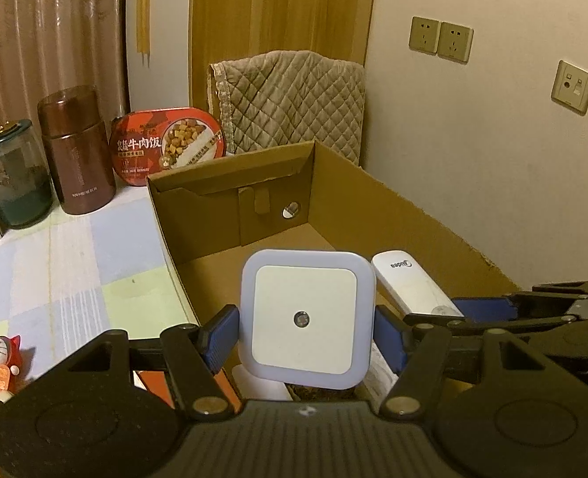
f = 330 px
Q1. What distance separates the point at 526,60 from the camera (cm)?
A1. 47.9 cm.

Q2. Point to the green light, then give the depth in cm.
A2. I don't see a green light.

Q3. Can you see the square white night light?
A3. Yes.

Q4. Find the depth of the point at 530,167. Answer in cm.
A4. 56.7 cm.

